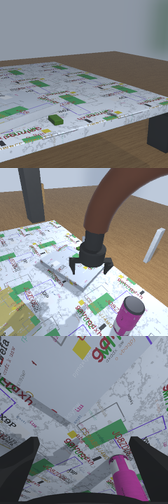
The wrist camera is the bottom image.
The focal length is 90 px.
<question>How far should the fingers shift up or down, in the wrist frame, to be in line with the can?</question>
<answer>126 millimetres down in the wrist view.</answer>
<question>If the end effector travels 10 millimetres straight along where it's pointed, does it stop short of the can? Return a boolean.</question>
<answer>true</answer>
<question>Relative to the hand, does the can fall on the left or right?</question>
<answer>It's right for the can.</answer>
